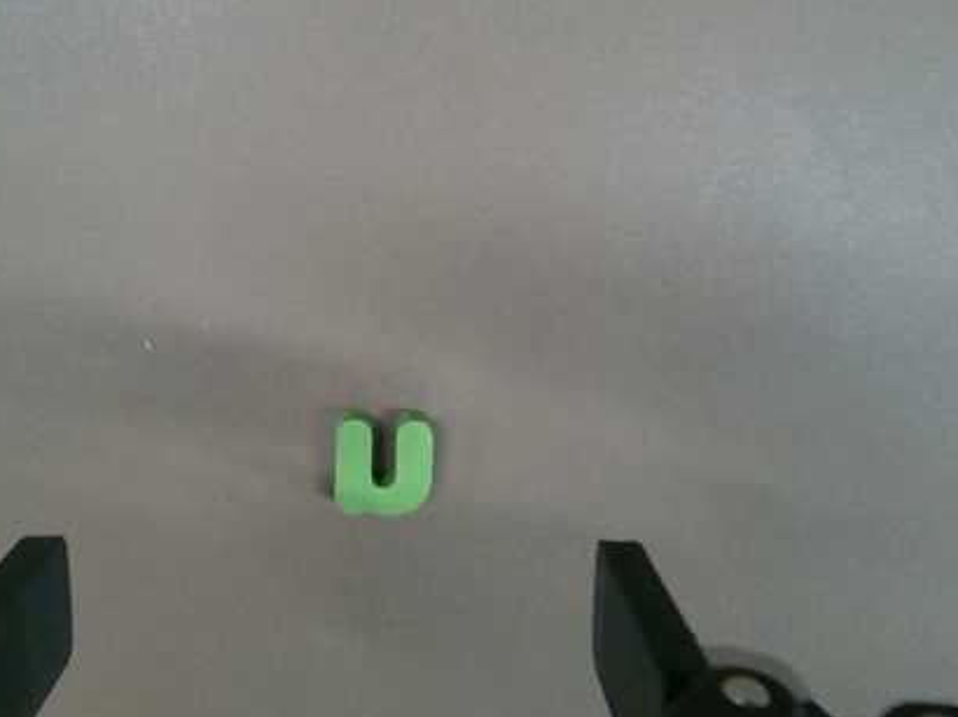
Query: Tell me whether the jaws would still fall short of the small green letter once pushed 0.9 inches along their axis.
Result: yep
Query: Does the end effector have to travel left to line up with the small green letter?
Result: nope
